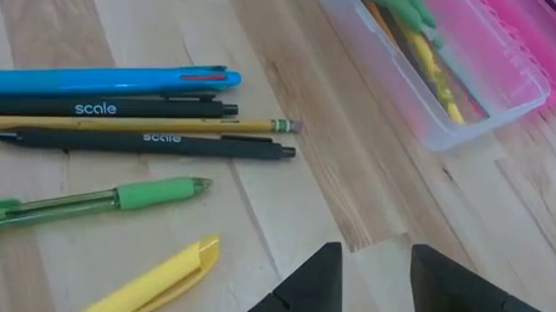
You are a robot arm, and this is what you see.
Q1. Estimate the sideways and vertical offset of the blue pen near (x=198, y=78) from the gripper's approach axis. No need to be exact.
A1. The gripper should go 0.09 m left and 0.03 m up.

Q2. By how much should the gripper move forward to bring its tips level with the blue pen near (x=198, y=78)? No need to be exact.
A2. The blue pen near (x=198, y=78) is 0.15 m ahead.

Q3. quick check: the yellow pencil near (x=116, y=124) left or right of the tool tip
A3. Should be left.

